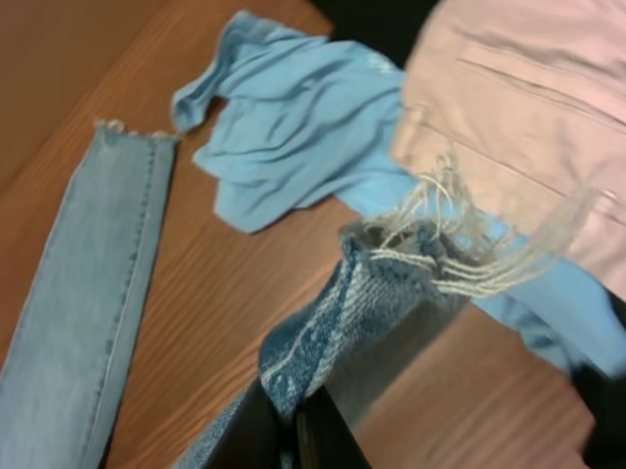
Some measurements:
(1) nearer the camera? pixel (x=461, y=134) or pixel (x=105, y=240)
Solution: pixel (x=461, y=134)
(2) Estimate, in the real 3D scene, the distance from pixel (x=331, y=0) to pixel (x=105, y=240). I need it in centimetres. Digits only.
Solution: 35
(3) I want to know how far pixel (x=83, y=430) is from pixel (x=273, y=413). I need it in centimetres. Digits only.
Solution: 50
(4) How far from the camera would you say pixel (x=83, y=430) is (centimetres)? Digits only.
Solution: 48
